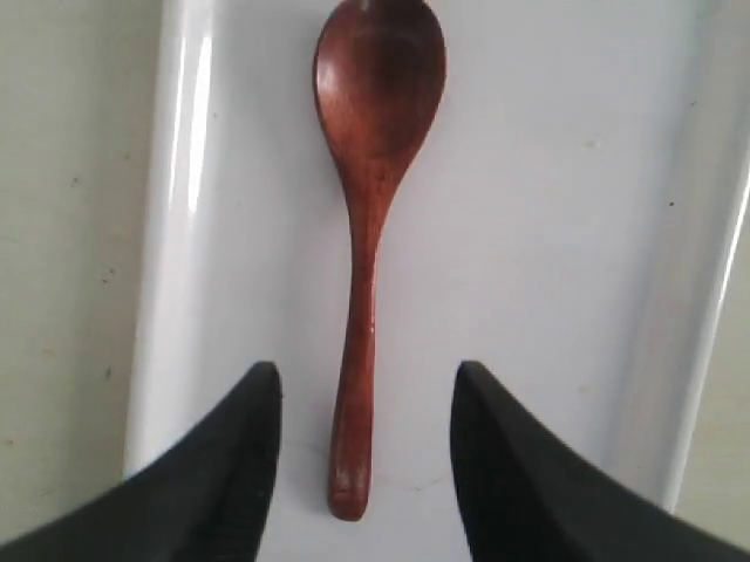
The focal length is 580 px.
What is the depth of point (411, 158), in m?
0.19
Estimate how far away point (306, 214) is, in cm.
19.9
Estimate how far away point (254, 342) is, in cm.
20.5
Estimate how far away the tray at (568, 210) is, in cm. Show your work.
Actual size ≈ 20.2 cm
Edges: (143, 281), (725, 281)
Apparent size = 725 - 143 = 582 px
Distance = focal length * actual size / apparent size = 580 * 20.2 / 582 = 20.1 cm
